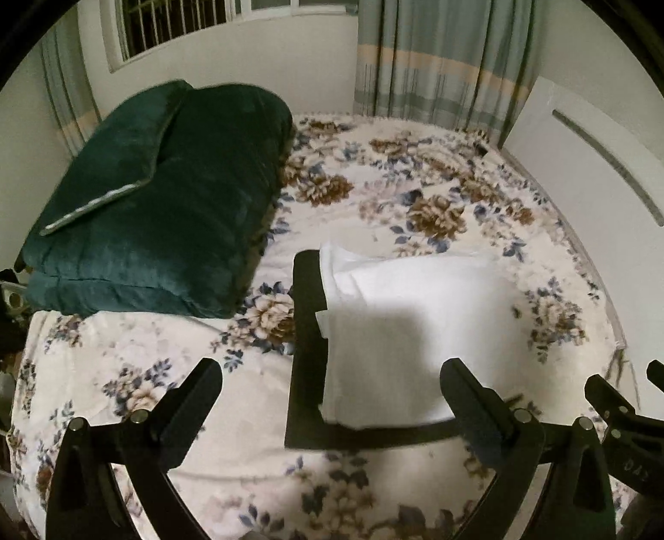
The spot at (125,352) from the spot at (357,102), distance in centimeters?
My estimate is 125.1 centimeters.
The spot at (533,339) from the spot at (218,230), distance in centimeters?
My estimate is 62.0 centimeters.
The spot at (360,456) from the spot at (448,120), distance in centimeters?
My estimate is 138.5 centimeters.
